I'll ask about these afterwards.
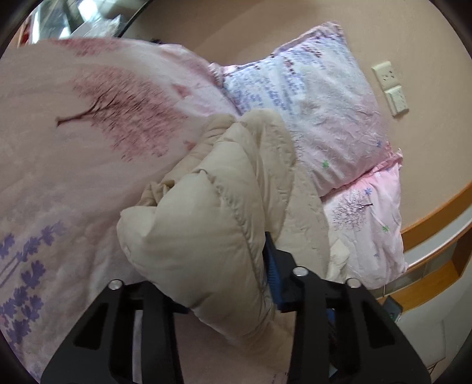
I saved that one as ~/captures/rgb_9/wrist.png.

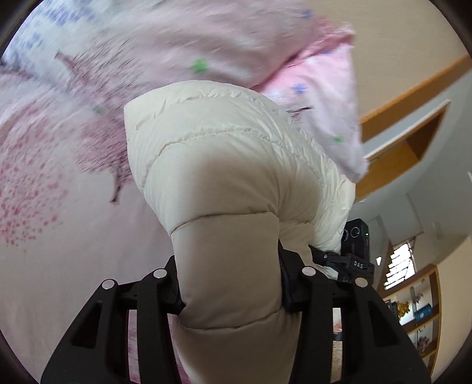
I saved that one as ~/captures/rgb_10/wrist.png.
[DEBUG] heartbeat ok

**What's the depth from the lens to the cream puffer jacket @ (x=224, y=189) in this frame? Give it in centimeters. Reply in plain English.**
8.3 centimetres from the camera.

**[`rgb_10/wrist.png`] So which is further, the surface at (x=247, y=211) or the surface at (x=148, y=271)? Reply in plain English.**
The surface at (x=148, y=271) is further away.

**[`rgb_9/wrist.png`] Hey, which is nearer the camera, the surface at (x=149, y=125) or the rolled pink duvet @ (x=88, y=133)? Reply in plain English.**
Should be the rolled pink duvet @ (x=88, y=133).

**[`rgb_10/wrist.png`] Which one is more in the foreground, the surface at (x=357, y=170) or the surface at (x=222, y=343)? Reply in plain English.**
The surface at (x=222, y=343) sits closer.

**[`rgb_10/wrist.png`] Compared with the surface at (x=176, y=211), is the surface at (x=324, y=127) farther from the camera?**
Yes

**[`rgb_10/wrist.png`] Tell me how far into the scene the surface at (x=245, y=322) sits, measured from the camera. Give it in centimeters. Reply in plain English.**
6.4 centimetres from the camera.

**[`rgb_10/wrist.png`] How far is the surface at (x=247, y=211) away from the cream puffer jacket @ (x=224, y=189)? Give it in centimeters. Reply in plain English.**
It comes to 1.5 centimetres.

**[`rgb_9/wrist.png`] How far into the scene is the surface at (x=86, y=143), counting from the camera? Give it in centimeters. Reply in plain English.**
Estimated at 8.9 centimetres.

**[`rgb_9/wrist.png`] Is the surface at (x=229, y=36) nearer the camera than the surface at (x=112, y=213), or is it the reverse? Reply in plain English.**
The closer one is the surface at (x=112, y=213).

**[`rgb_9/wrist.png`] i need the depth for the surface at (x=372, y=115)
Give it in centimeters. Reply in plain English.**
Roughly 34.1 centimetres.

